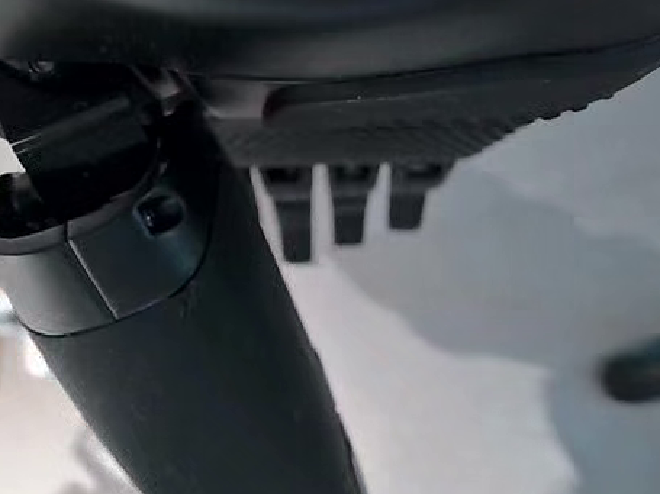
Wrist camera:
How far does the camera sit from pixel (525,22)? About 54 millimetres
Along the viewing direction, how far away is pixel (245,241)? About 72 millimetres
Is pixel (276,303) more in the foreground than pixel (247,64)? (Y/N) N
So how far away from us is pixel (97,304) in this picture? About 61 millimetres
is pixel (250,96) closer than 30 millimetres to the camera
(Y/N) N
